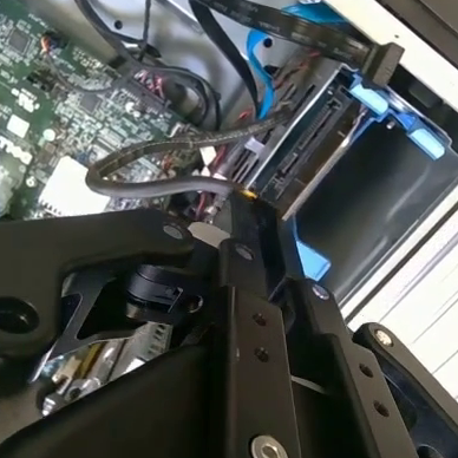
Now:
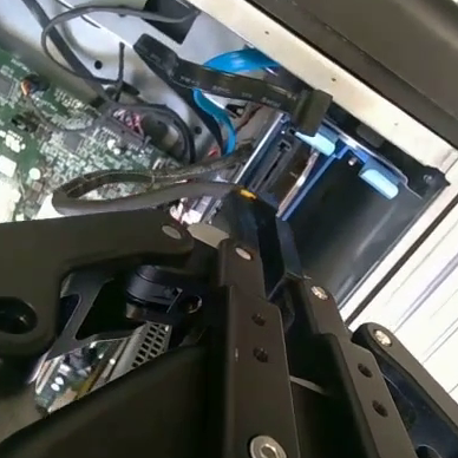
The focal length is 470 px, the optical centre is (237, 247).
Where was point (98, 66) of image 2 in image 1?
[118, 26]
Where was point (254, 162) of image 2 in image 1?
[301, 120]
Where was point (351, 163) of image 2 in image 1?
[389, 127]
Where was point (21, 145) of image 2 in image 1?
[35, 105]
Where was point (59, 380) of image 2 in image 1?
hidden
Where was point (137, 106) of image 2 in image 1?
[160, 68]
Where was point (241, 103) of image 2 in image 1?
[282, 63]
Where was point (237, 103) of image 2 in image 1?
[276, 63]
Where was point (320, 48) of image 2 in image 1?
[386, 5]
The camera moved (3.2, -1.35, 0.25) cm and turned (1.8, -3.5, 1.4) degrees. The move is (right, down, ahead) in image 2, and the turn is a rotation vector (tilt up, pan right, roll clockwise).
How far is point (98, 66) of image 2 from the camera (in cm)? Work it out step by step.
Same point in image 1: (118, 26)
Lens distortion: small
Corrected for the turn = (118, 26) rotated by (-1.8, 3.5, -1.4) degrees = (145, 49)
Parallax in x = 145 - 98 = 47 px
Pixels from centre = 145 - 237 = -92 px
Depth = (focal length × move right - pixels from centre × move ahead) / parallax = (470 × 3.2 - (-92) × 0.25) / 47 = (1504 - (-23)) / 47 = 1527 / 47 = 32.5 cm
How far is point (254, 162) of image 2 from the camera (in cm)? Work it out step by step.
Same point in image 1: (301, 120)
Lens distortion: small
Corrected for the turn = (301, 120) rotated by (-1.8, 3.5, -1.4) degrees = (327, 133)
Parallax in x = 327 - 254 = 73 px
Pixels from centre = 327 - 237 = 90 px
Depth = (focal length × move right - pixels from centre × move ahead) / parallax = (470 × 3.2 - 90 × 0.25) / 73 = (1504 - 22.5) / 73 = 1481.5 / 73 = 20.3 cm
